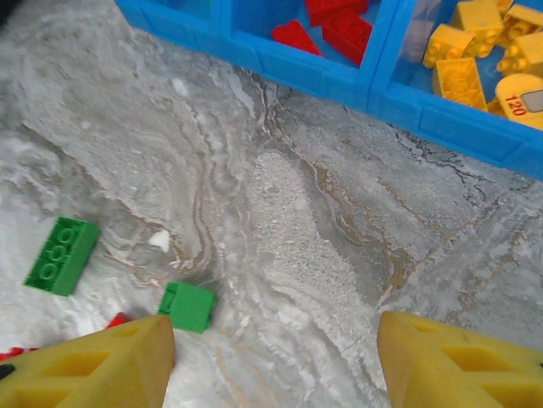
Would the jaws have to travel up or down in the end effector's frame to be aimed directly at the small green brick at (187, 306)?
Shift down.
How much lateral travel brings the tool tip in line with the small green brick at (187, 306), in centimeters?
Around 6.2 centimeters to the left.
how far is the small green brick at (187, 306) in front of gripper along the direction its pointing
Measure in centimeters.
I'd say 11.7 centimeters.
